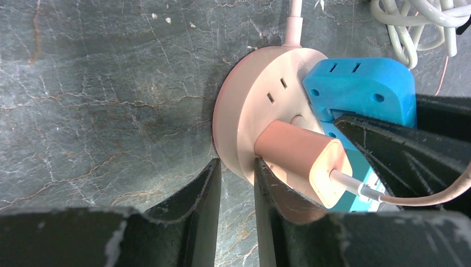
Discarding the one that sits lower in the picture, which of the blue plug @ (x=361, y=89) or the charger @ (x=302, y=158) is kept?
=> the blue plug
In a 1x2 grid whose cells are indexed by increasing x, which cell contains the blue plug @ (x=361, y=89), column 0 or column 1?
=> column 1
